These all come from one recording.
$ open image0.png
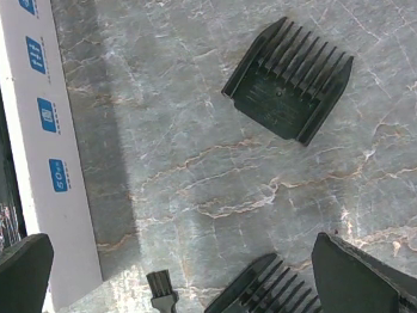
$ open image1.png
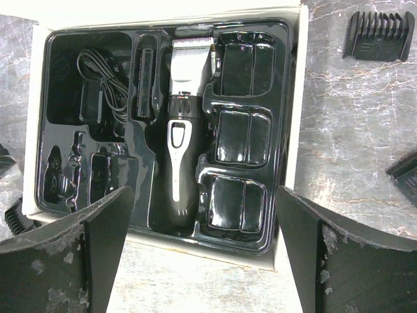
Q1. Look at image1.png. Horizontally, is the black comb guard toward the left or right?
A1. right

